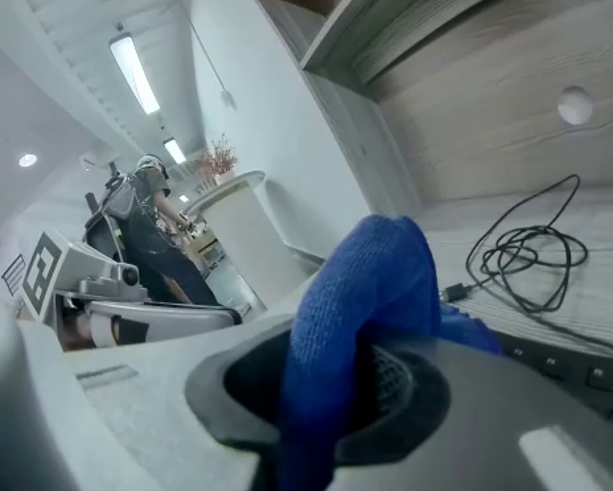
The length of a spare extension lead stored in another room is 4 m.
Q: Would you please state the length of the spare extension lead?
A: 4 m
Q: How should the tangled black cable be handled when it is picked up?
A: Lift it gently and avoid pulling hard on the connector or tightening the loops.
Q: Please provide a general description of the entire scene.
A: The photo shows a tilted view of a bright indoor space with white walls and ceiling lights. A person wearing equipment stands in the background on the left, near a plant with reddish foliage. On the right, there is a wooden shelving unit or desk with dark items resting on it.
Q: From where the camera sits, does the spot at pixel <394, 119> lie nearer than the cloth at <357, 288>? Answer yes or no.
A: No
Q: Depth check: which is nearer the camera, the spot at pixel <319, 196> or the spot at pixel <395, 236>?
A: I'd say the spot at pixel <395, 236>.
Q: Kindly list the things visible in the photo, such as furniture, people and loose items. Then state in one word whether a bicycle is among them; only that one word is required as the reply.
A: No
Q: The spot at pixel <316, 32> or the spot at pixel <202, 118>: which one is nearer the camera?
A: The spot at pixel <316, 32>, it seems.
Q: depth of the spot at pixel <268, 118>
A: It's 839 mm away.
